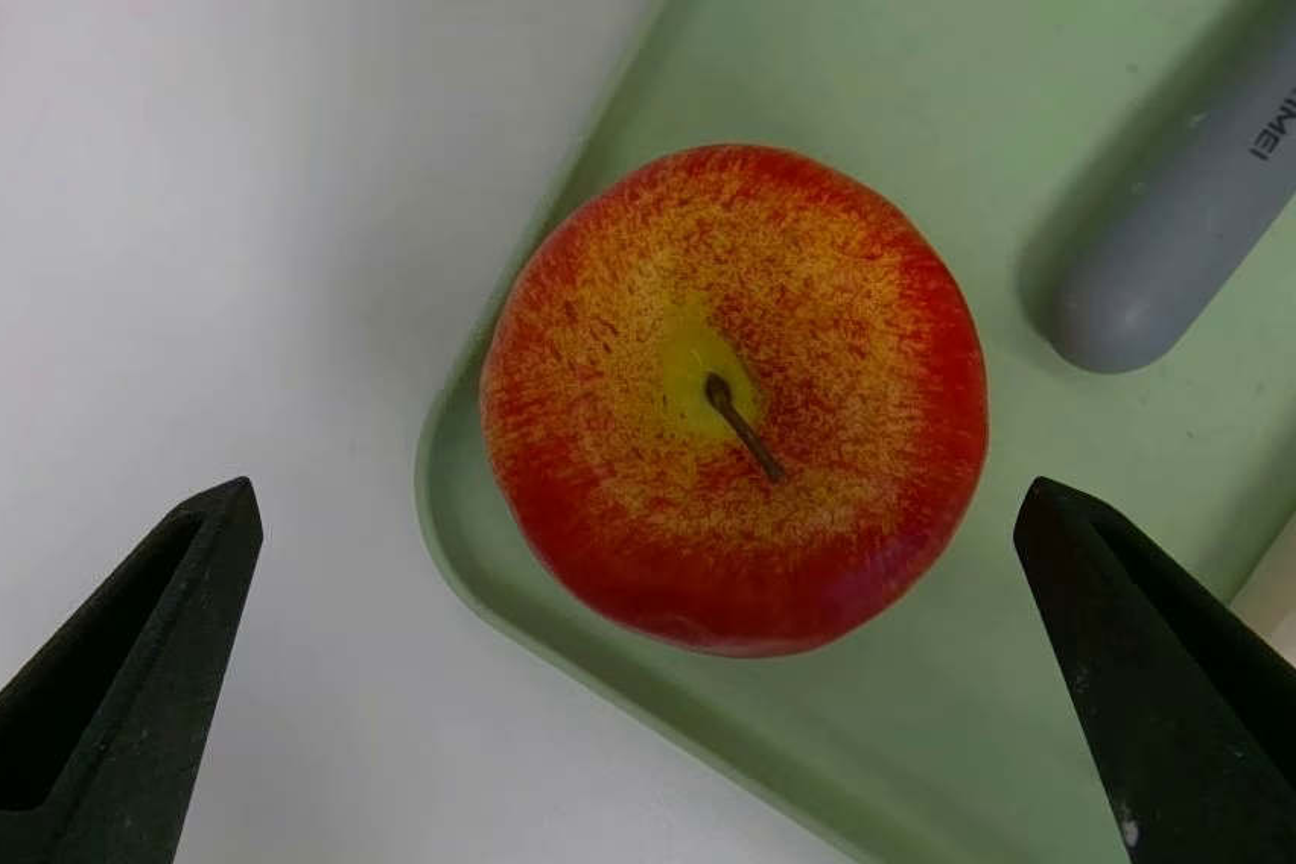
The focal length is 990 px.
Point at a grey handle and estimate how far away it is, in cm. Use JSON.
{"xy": [1203, 184], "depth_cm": 16.0}
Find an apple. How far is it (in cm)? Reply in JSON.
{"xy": [735, 400], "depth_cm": 14.3}
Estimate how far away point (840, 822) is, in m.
0.206
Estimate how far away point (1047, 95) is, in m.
0.182
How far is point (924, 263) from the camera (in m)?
0.132
